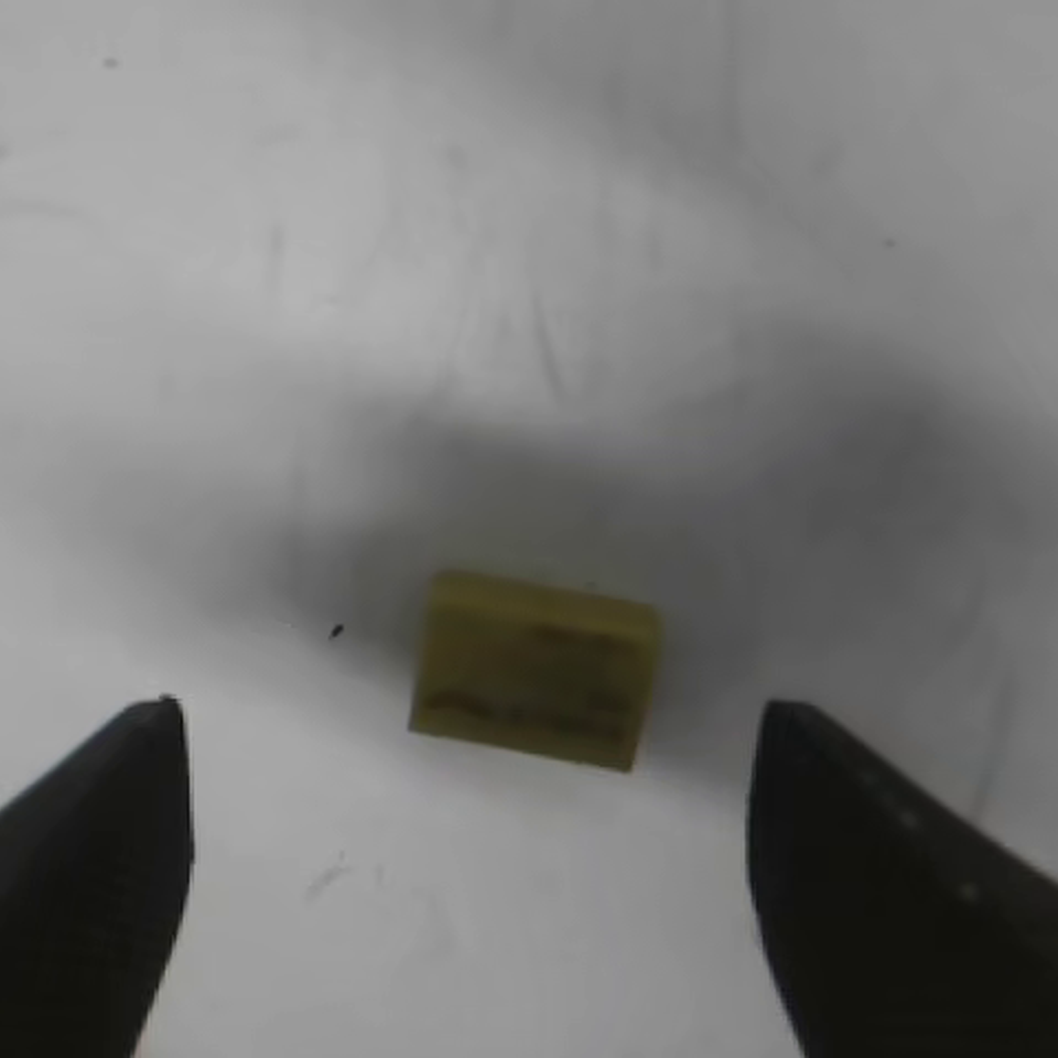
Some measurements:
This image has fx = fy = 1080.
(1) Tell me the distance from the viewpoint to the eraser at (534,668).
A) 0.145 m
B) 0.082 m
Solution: A
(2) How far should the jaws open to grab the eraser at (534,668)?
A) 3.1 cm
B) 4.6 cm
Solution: A
